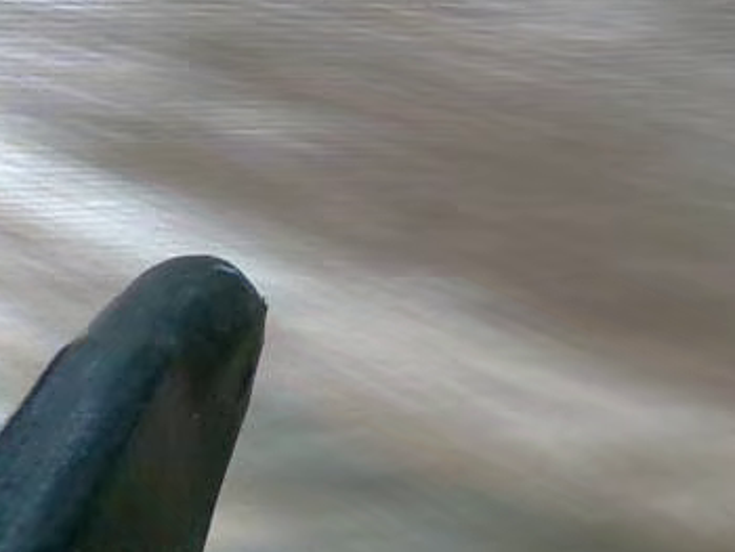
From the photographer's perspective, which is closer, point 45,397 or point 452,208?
point 45,397

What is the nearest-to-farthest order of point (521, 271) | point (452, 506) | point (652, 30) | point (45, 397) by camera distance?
point (45, 397) < point (652, 30) < point (521, 271) < point (452, 506)

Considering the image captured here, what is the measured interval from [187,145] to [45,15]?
0.115ft

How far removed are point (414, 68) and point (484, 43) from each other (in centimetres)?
1.4

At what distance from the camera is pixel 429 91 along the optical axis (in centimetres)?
16.0

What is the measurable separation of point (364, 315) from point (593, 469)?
0.237 ft

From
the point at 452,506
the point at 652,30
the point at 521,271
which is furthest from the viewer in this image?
the point at 452,506

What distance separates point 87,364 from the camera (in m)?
0.074

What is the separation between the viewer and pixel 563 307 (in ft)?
0.619

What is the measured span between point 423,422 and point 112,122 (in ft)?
0.324

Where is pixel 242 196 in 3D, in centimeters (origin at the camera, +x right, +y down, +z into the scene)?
(-2.6, -1.7, 18.0)

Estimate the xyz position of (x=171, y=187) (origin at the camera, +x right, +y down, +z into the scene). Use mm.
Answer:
(-41, -19, 182)

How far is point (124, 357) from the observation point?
0.074 meters

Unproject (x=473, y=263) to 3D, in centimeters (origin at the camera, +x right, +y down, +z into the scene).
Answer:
(2.3, -0.3, 18.4)

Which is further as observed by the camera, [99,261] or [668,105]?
[99,261]

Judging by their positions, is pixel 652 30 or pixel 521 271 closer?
pixel 652 30

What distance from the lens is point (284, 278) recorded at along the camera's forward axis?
190 millimetres

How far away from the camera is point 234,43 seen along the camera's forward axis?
16.0 centimetres

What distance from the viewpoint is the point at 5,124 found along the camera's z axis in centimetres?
17.8

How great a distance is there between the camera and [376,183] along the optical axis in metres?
0.174

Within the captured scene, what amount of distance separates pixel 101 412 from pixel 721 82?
134mm

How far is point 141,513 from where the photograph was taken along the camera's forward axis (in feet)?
0.229

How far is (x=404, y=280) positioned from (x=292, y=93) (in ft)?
0.159
